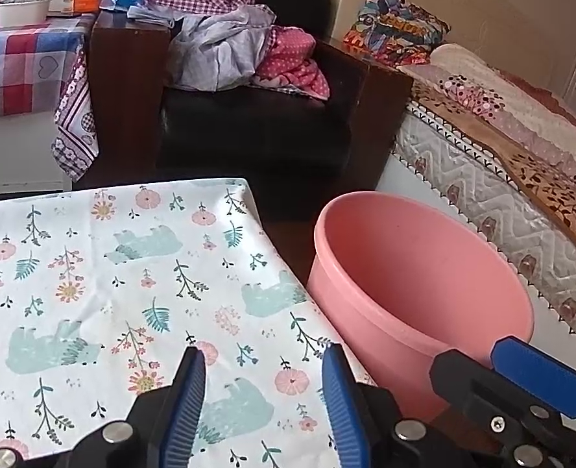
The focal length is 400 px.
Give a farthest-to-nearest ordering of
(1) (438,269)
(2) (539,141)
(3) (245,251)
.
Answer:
(2) (539,141) → (1) (438,269) → (3) (245,251)

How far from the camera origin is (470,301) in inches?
16.25

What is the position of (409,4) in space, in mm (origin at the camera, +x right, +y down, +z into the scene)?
(524, -973, 1439)

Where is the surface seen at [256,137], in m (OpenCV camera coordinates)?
(-0.080, -0.253, 1.024)

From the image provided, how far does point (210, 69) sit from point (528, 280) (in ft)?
3.159

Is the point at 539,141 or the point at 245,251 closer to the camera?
the point at 245,251

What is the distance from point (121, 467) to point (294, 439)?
0.169 metres

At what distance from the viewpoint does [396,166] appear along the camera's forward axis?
126.3 cm

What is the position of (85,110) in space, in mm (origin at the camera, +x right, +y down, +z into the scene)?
(-451, -287, 791)

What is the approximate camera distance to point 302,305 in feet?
0.973

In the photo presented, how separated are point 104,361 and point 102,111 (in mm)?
769

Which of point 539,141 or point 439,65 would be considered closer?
point 539,141

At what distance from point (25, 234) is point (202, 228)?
6.22 inches

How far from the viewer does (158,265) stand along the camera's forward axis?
0.302m

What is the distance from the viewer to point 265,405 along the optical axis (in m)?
0.230

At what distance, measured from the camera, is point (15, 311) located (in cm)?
22.5

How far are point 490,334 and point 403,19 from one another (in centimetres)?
148.4

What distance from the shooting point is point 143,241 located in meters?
0.318

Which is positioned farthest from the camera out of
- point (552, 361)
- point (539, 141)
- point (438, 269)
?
point (539, 141)

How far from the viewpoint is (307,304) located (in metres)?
0.298

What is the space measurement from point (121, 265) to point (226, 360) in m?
0.114

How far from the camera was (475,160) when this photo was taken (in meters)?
0.988

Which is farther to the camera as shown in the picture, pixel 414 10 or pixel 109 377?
pixel 414 10
